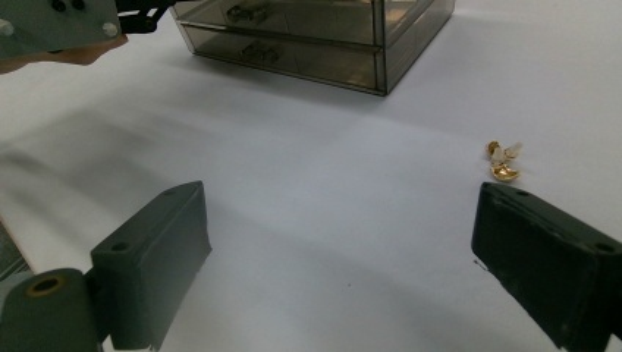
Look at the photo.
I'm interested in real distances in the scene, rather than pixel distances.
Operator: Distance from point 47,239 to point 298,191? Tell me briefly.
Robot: 169 millimetres or so.
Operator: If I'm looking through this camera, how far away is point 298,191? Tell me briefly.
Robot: The camera is 188 millimetres from point 298,191.
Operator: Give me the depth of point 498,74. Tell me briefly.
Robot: Close to 220 millimetres.
